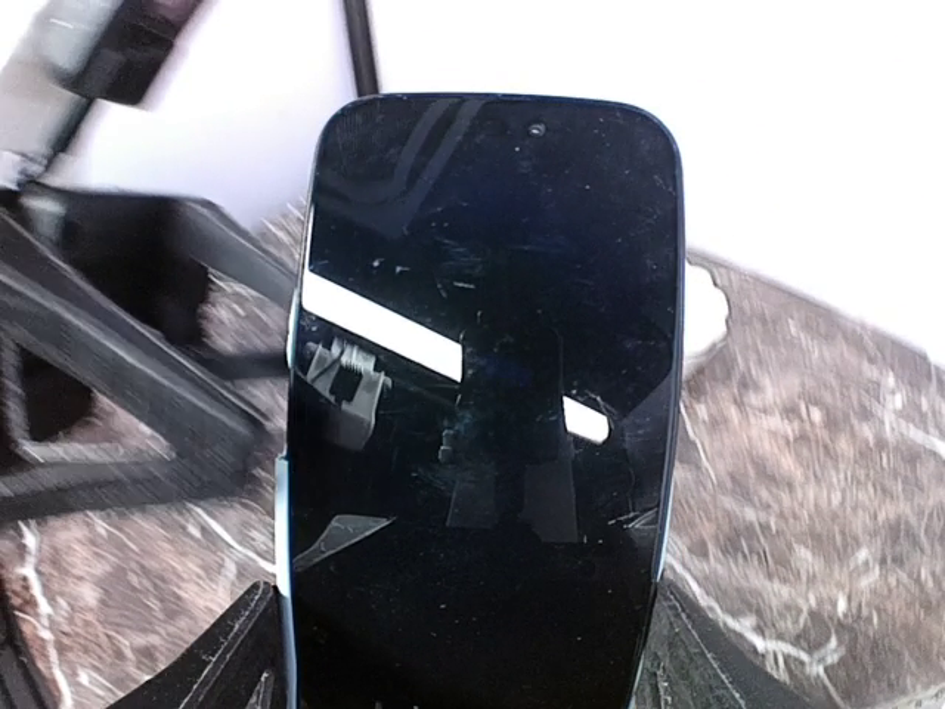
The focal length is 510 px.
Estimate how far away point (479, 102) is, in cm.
8.3
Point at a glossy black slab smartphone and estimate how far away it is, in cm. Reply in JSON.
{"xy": [483, 390], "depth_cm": 8.4}
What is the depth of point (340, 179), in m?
0.084
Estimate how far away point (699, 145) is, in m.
0.475
